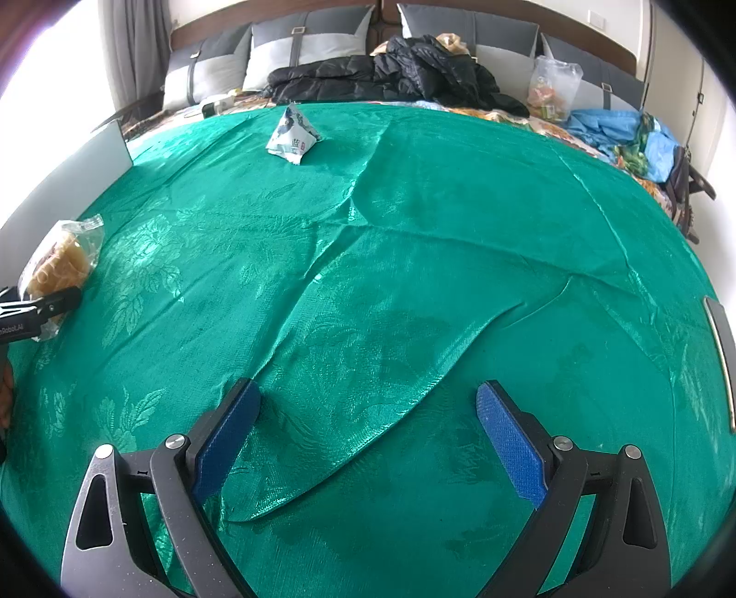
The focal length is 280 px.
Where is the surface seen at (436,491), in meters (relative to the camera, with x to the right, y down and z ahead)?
(0.028, 0.072, 0.091)

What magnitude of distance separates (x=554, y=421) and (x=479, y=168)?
0.236 metres

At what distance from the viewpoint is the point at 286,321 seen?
0.459 ft

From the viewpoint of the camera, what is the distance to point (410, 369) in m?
0.124

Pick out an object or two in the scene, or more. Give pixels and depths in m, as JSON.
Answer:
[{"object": "shiny emerald-green tablecloth", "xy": [414, 258], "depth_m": 0.165}]

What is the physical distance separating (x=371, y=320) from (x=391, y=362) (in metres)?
0.024

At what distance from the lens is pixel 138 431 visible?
0.100m

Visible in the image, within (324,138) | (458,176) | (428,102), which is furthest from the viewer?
(428,102)

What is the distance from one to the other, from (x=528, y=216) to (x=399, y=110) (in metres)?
0.299

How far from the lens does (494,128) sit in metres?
0.341

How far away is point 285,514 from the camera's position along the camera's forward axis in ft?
0.281

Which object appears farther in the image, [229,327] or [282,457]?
[229,327]

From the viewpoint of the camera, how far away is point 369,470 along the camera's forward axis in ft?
0.320

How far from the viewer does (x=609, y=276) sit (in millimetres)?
158

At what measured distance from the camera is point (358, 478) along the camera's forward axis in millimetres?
95

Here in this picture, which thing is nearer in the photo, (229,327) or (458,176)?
(229,327)

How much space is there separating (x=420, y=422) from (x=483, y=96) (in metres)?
0.965

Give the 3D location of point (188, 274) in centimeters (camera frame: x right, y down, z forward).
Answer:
(-11.6, -2.0, 16.2)
